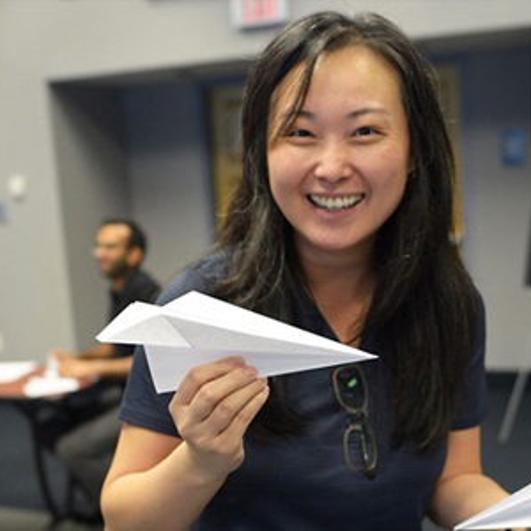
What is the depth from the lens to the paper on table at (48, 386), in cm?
177.4
